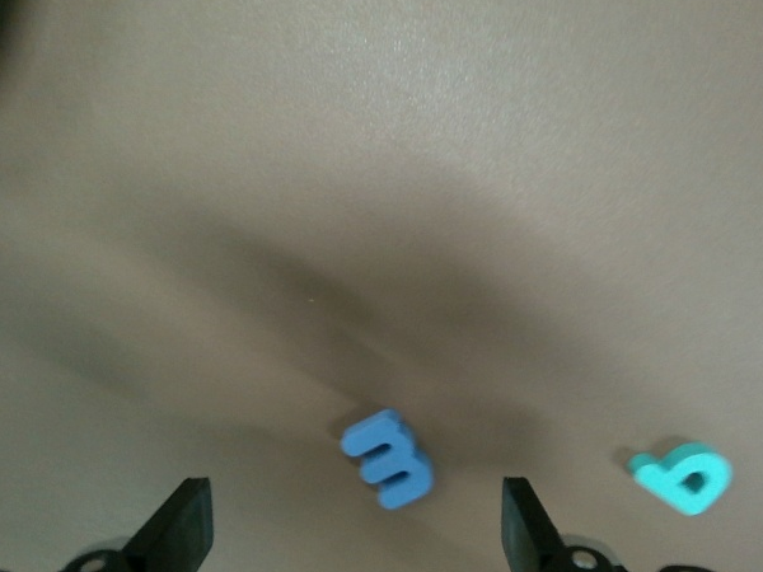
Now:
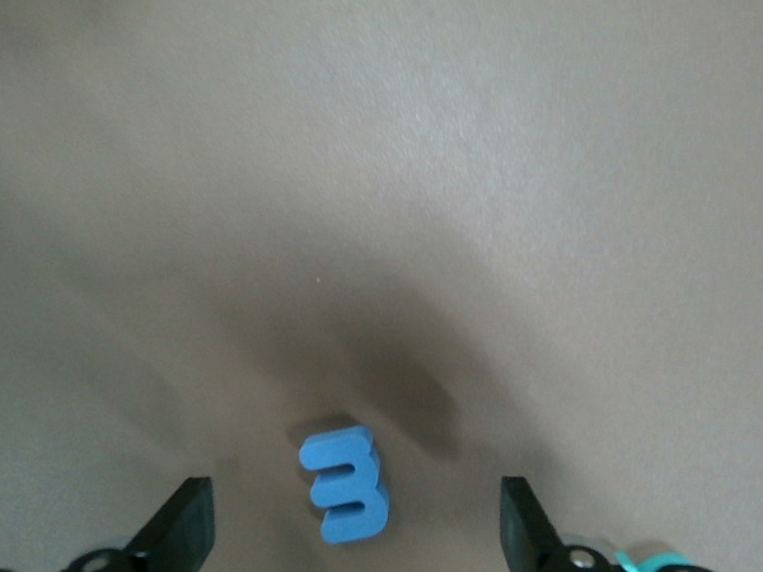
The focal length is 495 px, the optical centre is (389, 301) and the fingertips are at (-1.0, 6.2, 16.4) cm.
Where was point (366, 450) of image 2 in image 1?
[396, 429]
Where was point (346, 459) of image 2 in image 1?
[382, 440]
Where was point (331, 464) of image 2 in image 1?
[370, 447]
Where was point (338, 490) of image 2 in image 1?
[383, 466]
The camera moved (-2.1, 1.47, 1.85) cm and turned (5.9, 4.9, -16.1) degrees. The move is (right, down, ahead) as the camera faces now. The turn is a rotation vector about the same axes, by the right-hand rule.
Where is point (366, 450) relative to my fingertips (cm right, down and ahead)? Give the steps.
In image 1: (396, 429)
Lens distortion: small
Without the rotation = (396, 429) rotated by (-5.9, -4.9, 16.1) degrees = (309, 476)
Disparity in x = 309 - 366 = -57 px
Pixels from centre = 309 - 389 = -80 px
Depth = (focal length × move right - pixels from centre × move ahead) / disparity = (495 × (-2.1) - (-80) × 1.85) / (-57) = (-1039.5 - (-148)) / (-57) = -891.5 / (-57) = 15.6 cm
Right of the camera = (x - centre x) × depth / focal length = (366 - 389) × 15.6 / 495 = -0.7 cm
Down from the camera = (y - centre y) × depth / focal length = (450 - 301) × 15.6 / 495 = 4.7 cm
From the fingertips = (right, down, depth) - fingertips = (-0.7, 4.7, 15.6) - (-1.0, 6.2, 16.4) = (0.3, -1.5, -0.8) cm
Between the fingers? maybe
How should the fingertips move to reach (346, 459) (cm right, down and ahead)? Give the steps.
In image 1: (382, 440)
Lens distortion: small
Without the rotation = (382, 440) rotated by (-5.9, -4.9, 16.1) degrees = (292, 484)
Disparity in x = 292 - 346 = -54 px
Pixels from centre = 292 - 389 = -97 px
Depth = (focal length × move right - pixels from centre × move ahead) / disparity = (495 × (-2.1) - (-97) × 1.85) / (-54) = (-1039.5 - (-179.45)) / (-54) = -860.05 / (-54) = 15.9 cm
Right of the camera = (x - centre x) × depth / focal length = (346 - 389) × 15.9 / 495 = -1.4 cm
Down from the camera = (y - centre y) × depth / focal length = (459 - 301) × 15.9 / 495 = 5.1 cm
From the fingertips = (right, down, depth) - fingertips = (-1.4, 5.1, 15.9) - (-1.0, 6.2, 16.4) = (-0.4, -1.1, -0.5) cm
Between the fingers? maybe
